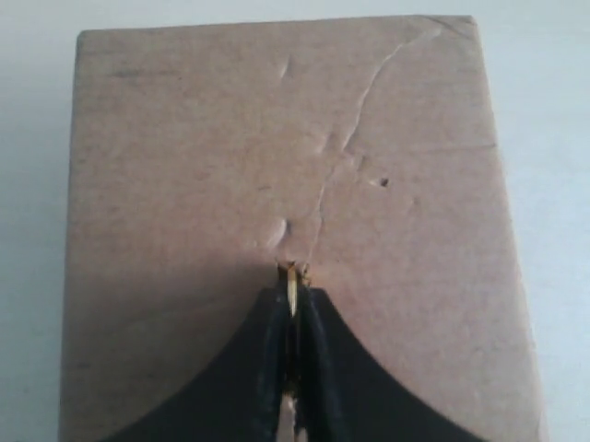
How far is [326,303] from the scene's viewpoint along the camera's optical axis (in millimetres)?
106

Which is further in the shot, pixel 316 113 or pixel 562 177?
pixel 562 177

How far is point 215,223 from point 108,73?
0.06 meters

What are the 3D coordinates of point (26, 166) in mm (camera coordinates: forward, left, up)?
(240, 140, 18)

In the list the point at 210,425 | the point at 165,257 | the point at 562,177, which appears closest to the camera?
the point at 210,425

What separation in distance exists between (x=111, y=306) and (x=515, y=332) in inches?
4.48

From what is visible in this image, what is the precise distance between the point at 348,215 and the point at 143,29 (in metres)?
0.09

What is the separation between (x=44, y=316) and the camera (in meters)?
0.22

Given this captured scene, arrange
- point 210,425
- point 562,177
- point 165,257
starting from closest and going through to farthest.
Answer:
point 210,425 < point 165,257 < point 562,177

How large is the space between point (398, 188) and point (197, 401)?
90mm

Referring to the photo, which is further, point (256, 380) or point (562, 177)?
point (562, 177)

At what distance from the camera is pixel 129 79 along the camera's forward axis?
0.464 feet

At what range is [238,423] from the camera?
0.06 metres

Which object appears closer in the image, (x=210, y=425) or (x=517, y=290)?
(x=210, y=425)

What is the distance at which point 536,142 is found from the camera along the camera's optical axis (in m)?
0.25

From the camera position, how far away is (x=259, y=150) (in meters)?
0.14

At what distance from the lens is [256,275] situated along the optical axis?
0.13 metres

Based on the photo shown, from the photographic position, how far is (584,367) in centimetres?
23.0

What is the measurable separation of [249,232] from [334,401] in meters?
0.07

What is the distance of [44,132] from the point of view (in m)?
0.24

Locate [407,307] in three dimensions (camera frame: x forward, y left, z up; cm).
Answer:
(13.0, -3.3, -3.0)

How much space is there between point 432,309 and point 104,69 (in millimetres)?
122

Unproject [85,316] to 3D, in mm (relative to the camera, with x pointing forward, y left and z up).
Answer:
(126, 57, -32)
